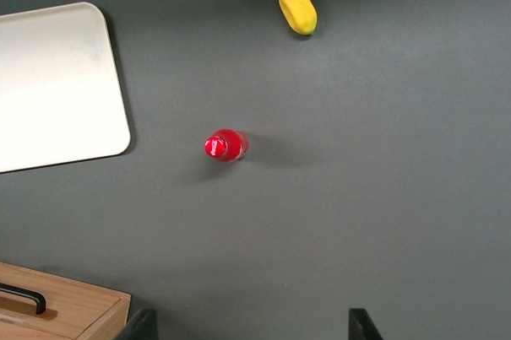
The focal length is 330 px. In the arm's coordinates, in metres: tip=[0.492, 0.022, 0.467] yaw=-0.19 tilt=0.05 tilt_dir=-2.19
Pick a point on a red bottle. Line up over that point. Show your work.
Red bottle: at (225, 146)
Going straight down, the gripper lands at: (271, 187)
Gap right in the picture ≈ -0.056 m
Gap up in the picture ≈ 0.080 m
Picture right, in the arm's axes = (cos(yaw), sin(yaw)) = (cos(-0.19), sin(-0.19)) = (0.982, -0.189)
Picture up, in the arm's axes = (-sin(yaw), cos(yaw)) = (0.189, 0.982)
Move = gap right × picture right + gap up × picture up = -0.056 × (0.982, -0.189) + 0.080 × (0.189, 0.982) = (-0.040, 0.089) m
New position = tip + move = (0.492, 0.022) + (-0.040, 0.089) = (0.452, 0.111) m
Distance to move = √((-0.040)² + 0.089²) = 0.098 m
Lined up to begin with (within 0.02 m)? 0.098 ≥ 0.02, so no
